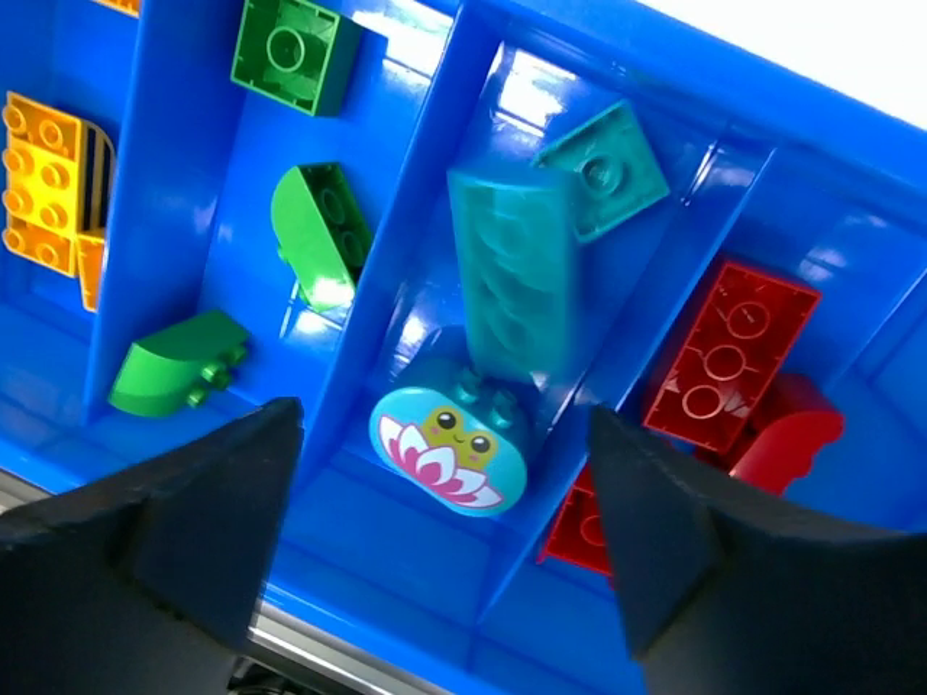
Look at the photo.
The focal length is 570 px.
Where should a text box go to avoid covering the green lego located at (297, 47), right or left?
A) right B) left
A
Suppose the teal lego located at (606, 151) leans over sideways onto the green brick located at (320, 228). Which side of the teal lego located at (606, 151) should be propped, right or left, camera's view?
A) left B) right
A
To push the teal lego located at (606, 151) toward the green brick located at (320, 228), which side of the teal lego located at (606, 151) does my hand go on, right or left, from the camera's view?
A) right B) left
A
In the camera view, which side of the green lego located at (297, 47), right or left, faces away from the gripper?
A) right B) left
B
